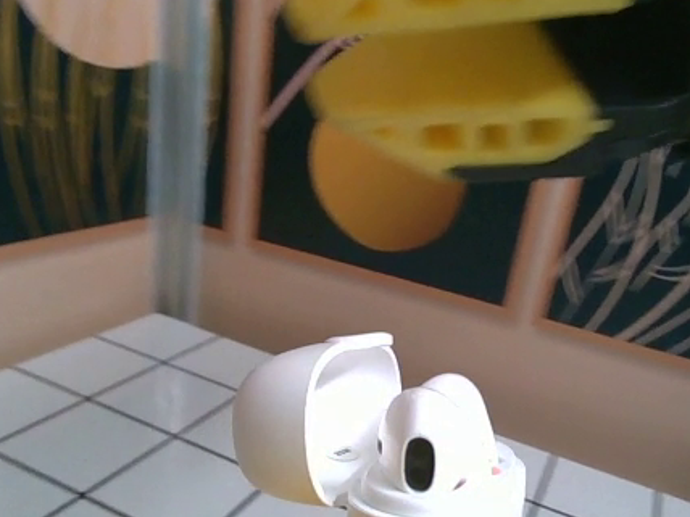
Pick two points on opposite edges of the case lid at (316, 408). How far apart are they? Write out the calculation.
Real size ≈ 2.0 cm
Opposite edges: (316, 345), (316, 503)
Apparent size = 503 − 345 = 158 px
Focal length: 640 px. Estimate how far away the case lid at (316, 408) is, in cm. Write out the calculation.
Depth = focal length × real size / apparent size = 640 × 2.0 / 158 = 8.1 cm
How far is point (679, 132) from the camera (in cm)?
15.2
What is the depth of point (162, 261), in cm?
78.2
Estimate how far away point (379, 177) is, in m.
0.680
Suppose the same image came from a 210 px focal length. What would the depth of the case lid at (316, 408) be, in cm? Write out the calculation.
Depth = focal length × real size / apparent size = 210 × 2.0 / 158 = 2.7 cm
